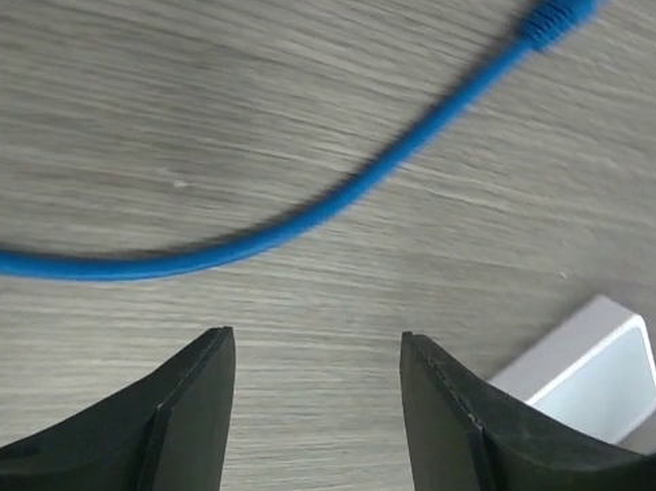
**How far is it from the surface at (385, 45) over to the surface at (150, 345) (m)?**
0.123 m

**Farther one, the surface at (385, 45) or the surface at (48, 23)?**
The surface at (385, 45)

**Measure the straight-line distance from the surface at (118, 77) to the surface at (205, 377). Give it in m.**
0.091 m

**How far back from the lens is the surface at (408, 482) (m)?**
0.273 m

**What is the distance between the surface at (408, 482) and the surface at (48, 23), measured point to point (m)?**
0.236 m

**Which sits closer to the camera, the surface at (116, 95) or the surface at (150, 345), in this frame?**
The surface at (116, 95)

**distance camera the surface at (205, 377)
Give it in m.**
0.114 m

